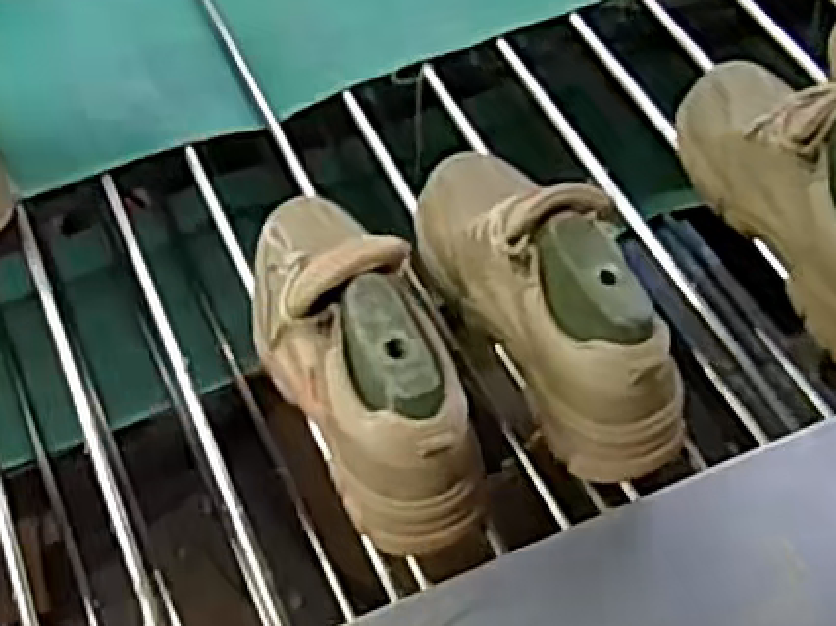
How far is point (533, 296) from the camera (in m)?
0.760
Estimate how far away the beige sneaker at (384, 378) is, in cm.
76.3
